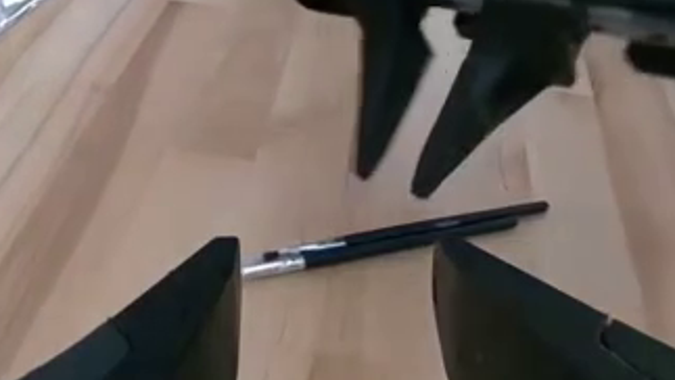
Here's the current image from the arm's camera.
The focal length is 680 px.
Operator: How much distance separates the camera from the spot at x=550, y=347?
A) 10cm
B) 7cm
Robot: B
Operator: What's the range from the camera to the lone brush located at x=396, y=236?
A) 31cm
B) 20cm
Robot: A
Operator: Which one's nearer, the spot at x=19, y=193 or the spot at x=490, y=297?
A) the spot at x=490, y=297
B) the spot at x=19, y=193
Robot: A
Operator: How far off is the spot at x=210, y=259 from whoever took this picture?
A) 10cm
B) 17cm
Robot: A
Operator: distance from camera to the spot at x=627, y=343?
A) 11cm
B) 7cm
C) 16cm
Robot: B
Operator: How far away does the spot at x=207, y=226 sit from the point where this was shot?
A) 61cm
B) 31cm
Robot: B
Operator: Estimate the camera's range to the spot at x=82, y=193.
A) 32cm
B) 15cm
Robot: A
